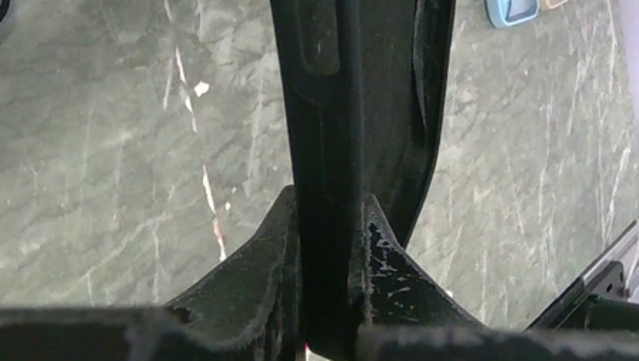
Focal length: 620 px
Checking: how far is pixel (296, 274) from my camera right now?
~9.4 cm
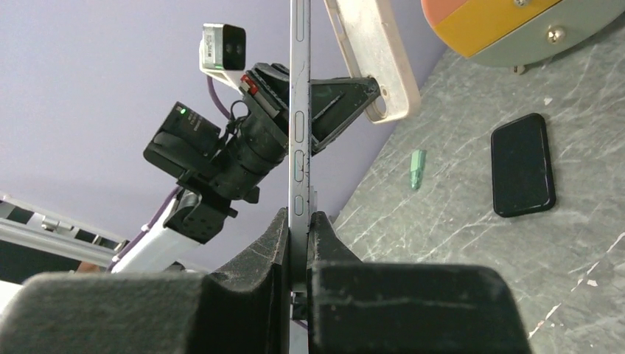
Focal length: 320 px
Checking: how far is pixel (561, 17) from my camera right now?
~40.8 cm
